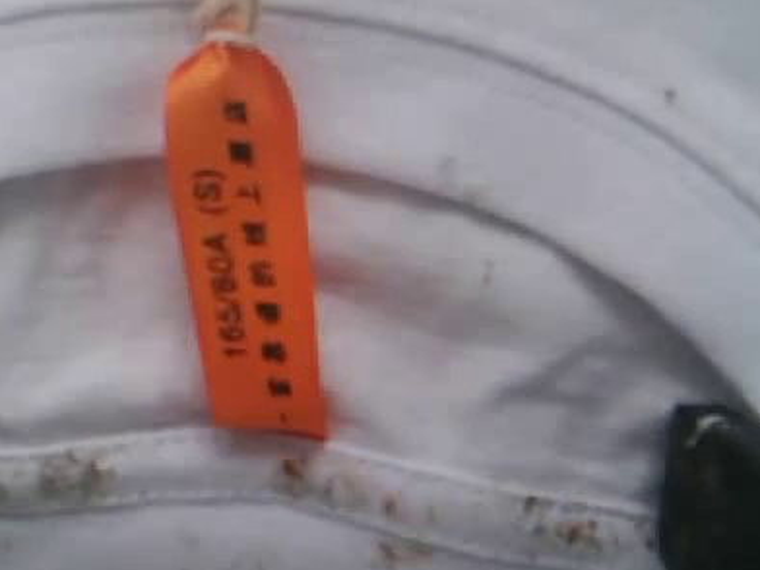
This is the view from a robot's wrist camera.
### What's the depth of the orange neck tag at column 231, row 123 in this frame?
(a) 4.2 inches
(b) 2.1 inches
(a) 4.2 inches

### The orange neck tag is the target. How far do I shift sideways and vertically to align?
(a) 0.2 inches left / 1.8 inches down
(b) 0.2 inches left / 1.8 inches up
(b) 0.2 inches left / 1.8 inches up

